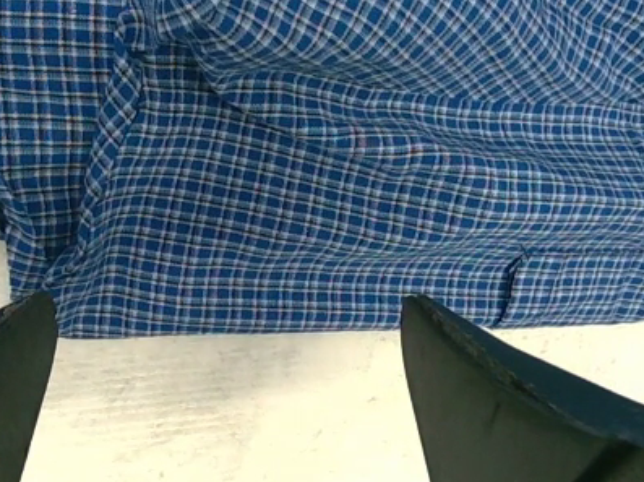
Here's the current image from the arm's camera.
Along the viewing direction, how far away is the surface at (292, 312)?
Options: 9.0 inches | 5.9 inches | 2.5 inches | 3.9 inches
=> 9.0 inches
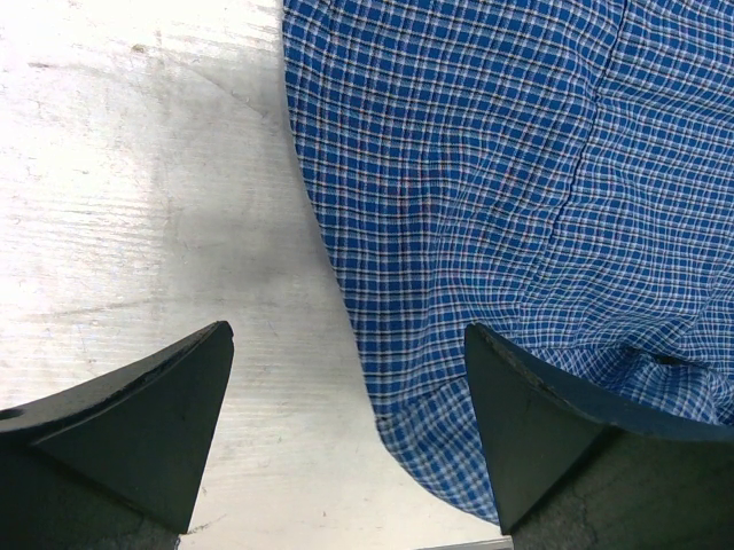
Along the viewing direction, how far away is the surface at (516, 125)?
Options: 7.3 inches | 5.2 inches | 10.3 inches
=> 7.3 inches
